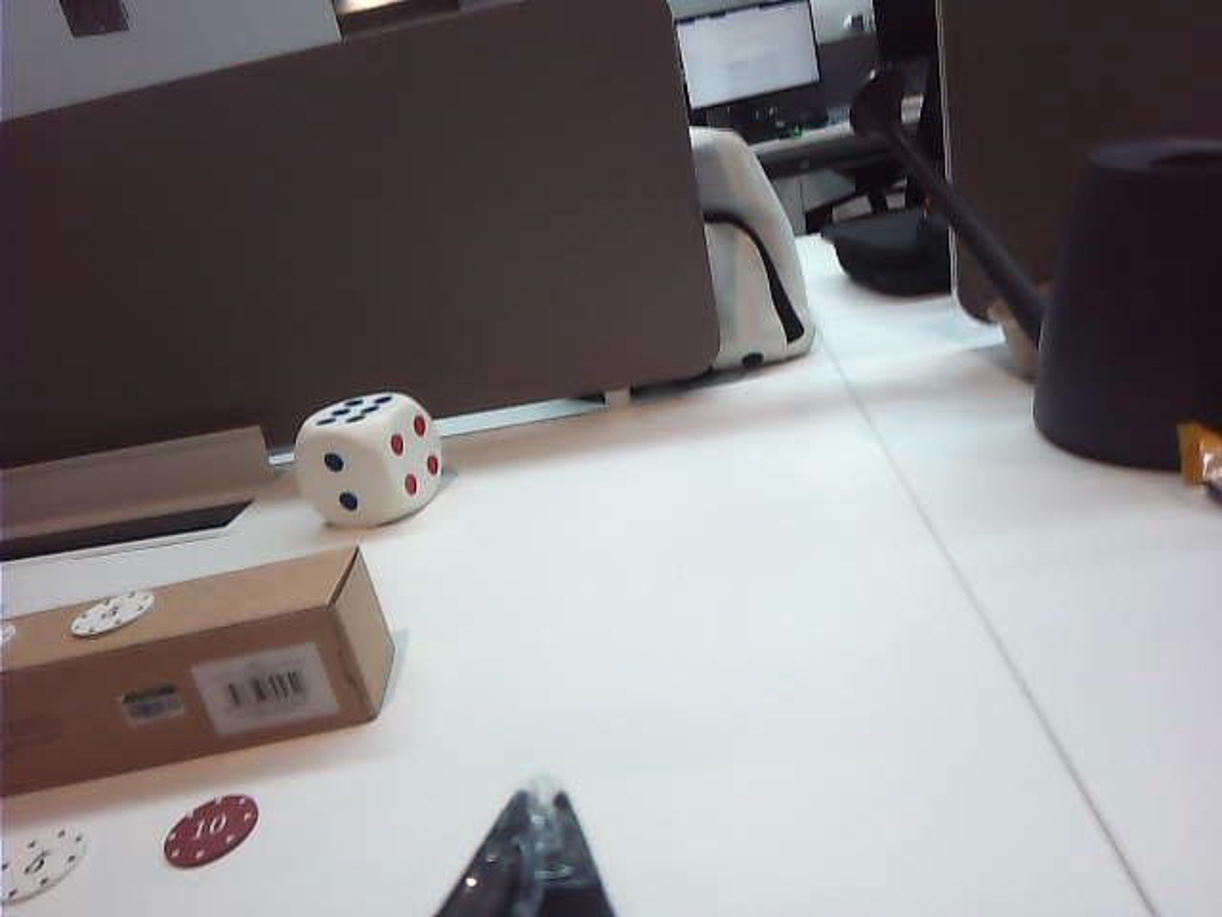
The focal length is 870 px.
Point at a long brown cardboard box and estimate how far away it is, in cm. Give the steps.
Location: (277, 650)
Edges: (169, 584), (204, 755)
Size in pixels = sqrt((204 - 169)^2 + (755 - 584)^2) = 175 px
Physical size: about 8.8 cm
Distance = focal length * physical size / size in pixels = 870 * 8.8 / 175 = 43.7 cm
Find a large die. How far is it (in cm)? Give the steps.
Location: (367, 463)
Edges: (298, 483), (438, 436)
Size in pixels = sqrt((438 - 298)^2 + (483 - 436)^2) = 148 px
Physical size: about 10.8 cm
Distance = focal length * physical size / size in pixels = 870 * 10.8 / 148 = 63.5 cm
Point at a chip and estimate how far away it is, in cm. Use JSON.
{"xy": [222, 822], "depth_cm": 37.7}
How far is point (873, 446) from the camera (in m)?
0.61
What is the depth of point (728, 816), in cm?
32.5
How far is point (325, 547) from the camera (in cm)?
63.3
